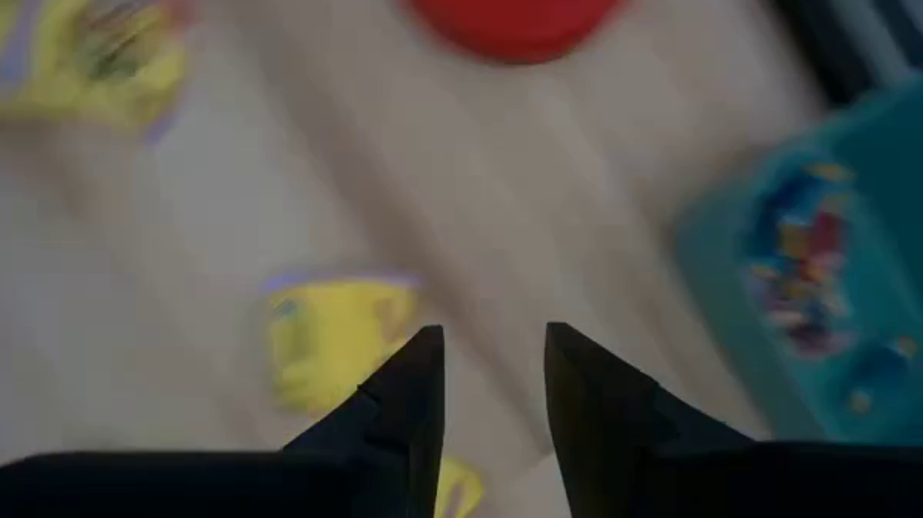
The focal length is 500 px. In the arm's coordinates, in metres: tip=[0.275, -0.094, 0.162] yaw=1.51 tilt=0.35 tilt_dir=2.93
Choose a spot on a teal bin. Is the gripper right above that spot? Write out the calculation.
Teal bin: at (800, 271)
Where the gripper would land: (436, 287)
Offset right in the picture ≈ 0.207 m
Offset up in the picture ≈ 0.011 m
Picture right, in the arm's axes = (cos(yaw), sin(yaw)) = (cos(1.51), sin(1.51)) = (0.061, 0.998)
Picture up, in the arm's axes = (-sin(yaw), cos(yaw)) = (-0.998, 0.061)
Move = offset right × picture right + offset up × picture up = 0.207 × (0.061, 0.998) + 0.011 × (-0.998, 0.061) = (0.002, 0.207) m
New position = tip + move = (0.275, -0.094) + (0.002, 0.207) = (0.277, 0.113) m
Distance to move = √(0.002² + 0.207²) = 0.207 m
Lined up (within 0.02 m)? 0.207 ≥ 0.02, so no
